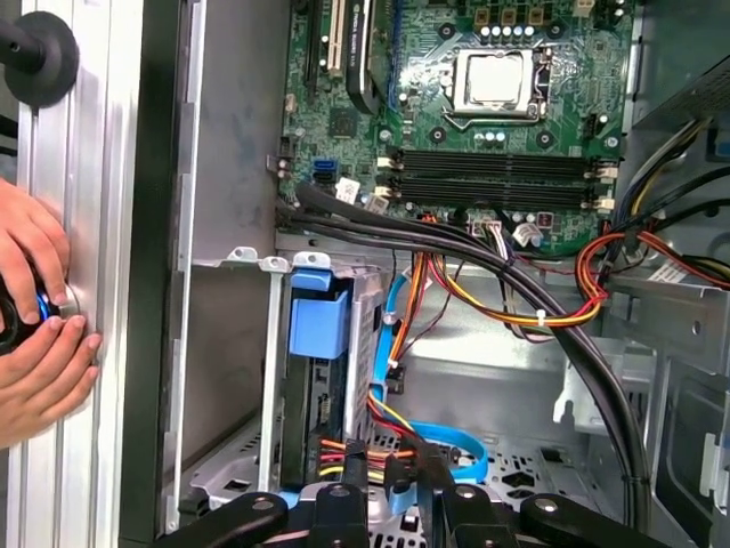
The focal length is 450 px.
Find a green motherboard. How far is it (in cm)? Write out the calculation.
Location: (487, 103)
Opposite edges: (286, 100), (620, 129)
Size in pixels = sqrt((620 - 286)^2 + (129 - 100)^2) = 335 px
Real size ≈ 24.1 cm
Distance from the camera = focal length * real size / size in pixels = 450 * 24.1 / 335 = 32.4 cm
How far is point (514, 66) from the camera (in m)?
0.313
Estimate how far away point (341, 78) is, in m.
0.340
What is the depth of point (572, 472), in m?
0.314
